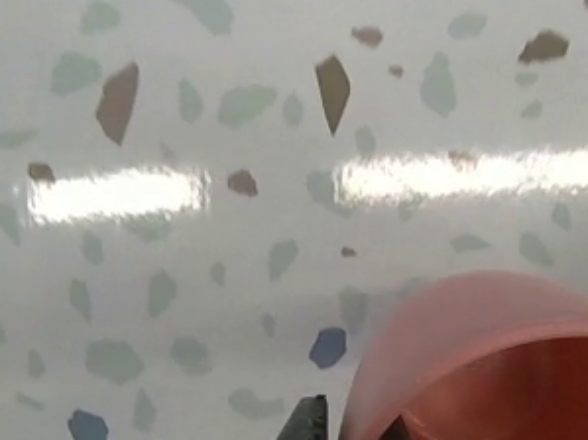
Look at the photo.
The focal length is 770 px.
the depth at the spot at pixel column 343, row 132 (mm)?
The spot at pixel column 343, row 132 sits about 276 millimetres away.
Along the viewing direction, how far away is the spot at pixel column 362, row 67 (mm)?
276 millimetres from the camera.
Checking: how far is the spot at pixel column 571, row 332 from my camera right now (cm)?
I'd say 10.6 centimetres.
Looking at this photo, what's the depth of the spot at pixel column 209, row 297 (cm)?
About 27.5 centimetres.
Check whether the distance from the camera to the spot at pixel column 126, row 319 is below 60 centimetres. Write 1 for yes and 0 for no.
1
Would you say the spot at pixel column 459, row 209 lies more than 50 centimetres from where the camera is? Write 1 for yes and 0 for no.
0
